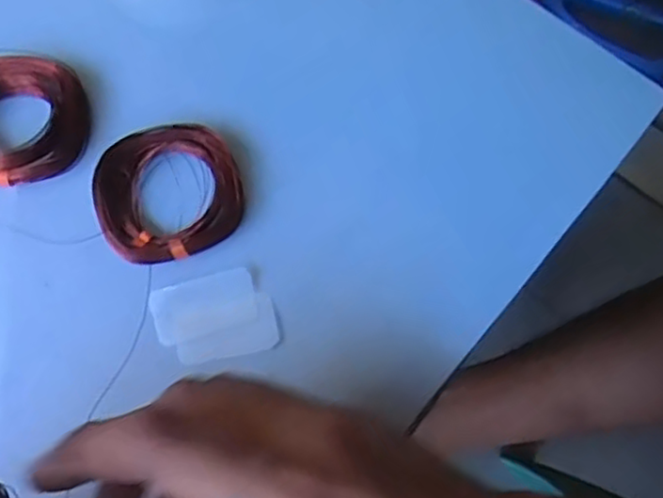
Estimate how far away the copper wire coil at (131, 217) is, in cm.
30.5
